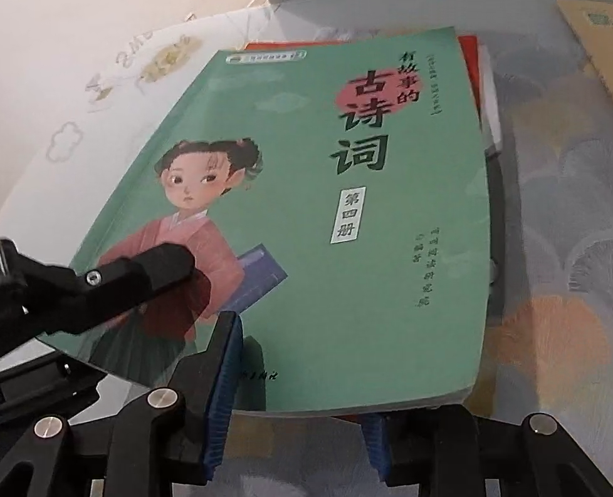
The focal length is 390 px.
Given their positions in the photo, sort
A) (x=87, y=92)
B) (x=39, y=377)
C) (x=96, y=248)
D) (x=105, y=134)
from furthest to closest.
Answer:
(x=87, y=92) → (x=105, y=134) → (x=96, y=248) → (x=39, y=377)

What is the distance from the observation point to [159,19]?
1357 millimetres

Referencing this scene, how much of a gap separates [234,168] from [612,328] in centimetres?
18.0

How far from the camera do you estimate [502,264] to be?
0.154 m

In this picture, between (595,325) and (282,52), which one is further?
(282,52)

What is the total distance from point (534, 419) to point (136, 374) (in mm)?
124

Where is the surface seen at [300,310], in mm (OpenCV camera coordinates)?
(-2, 19, 119)

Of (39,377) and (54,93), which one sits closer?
(39,377)

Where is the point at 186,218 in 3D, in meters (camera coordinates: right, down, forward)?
(-0.050, -0.012, 0.158)

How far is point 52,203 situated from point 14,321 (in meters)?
0.278

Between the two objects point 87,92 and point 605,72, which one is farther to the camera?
point 87,92

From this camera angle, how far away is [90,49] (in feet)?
3.699

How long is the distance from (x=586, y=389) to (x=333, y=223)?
4.79 inches

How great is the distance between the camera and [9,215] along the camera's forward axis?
343 mm

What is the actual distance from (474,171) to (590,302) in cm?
7.8

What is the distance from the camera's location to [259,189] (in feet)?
0.520

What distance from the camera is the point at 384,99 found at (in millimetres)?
173

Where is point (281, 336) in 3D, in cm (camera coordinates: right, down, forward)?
(-0.8, 2.7, 11.5)

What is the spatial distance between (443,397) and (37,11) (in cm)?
149.5

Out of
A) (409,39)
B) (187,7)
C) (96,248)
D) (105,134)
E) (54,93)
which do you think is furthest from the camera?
(187,7)

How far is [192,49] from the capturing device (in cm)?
37.6

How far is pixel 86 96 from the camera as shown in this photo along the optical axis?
0.426m

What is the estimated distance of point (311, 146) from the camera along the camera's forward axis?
166 millimetres
